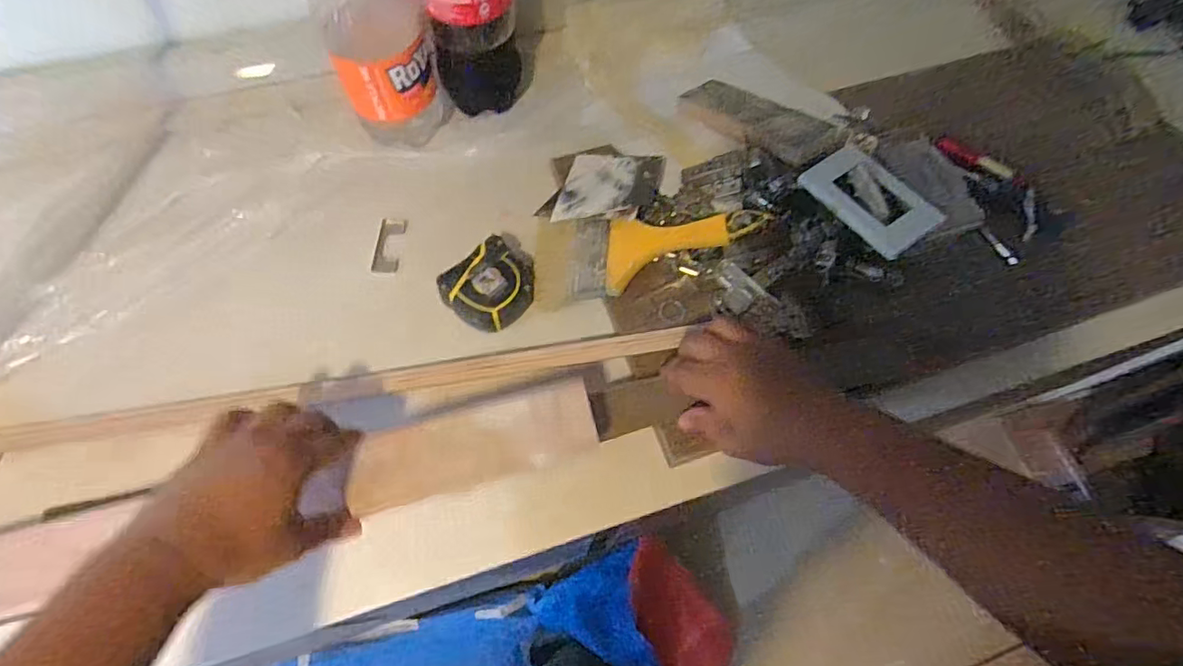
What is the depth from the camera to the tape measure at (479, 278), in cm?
52.8
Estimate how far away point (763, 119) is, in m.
0.576
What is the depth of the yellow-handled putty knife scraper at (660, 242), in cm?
50.2
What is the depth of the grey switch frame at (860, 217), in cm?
53.4
